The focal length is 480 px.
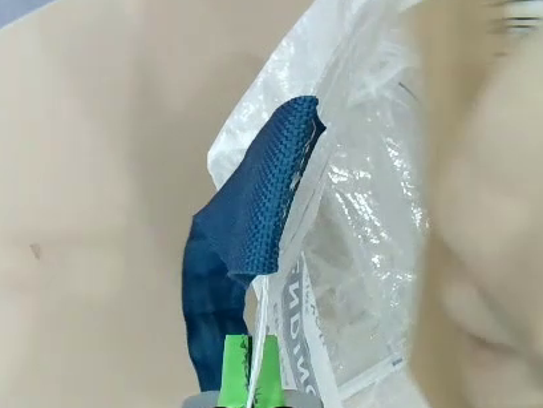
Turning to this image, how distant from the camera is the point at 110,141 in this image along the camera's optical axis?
37.9 cm

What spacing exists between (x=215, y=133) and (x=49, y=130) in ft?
0.460

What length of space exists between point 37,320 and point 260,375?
28.6 centimetres

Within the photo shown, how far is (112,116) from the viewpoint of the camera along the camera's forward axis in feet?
1.255

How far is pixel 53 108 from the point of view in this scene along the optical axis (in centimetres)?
37.3

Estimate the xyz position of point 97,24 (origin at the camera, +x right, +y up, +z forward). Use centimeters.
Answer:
(-15.4, 16.4, 39.2)

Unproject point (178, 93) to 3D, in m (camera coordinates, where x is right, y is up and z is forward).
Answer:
(-0.078, 0.095, 0.397)

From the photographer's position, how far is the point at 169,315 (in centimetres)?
36.7

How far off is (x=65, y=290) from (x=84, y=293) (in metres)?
0.016

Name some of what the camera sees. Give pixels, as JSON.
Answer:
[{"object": "navy handle", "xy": [262, 194]}]

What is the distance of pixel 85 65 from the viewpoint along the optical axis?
0.384 metres

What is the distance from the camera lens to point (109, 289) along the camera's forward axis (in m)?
0.360

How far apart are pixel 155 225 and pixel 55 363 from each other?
139 millimetres

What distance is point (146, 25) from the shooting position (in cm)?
40.1

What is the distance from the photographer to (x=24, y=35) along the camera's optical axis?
377 millimetres
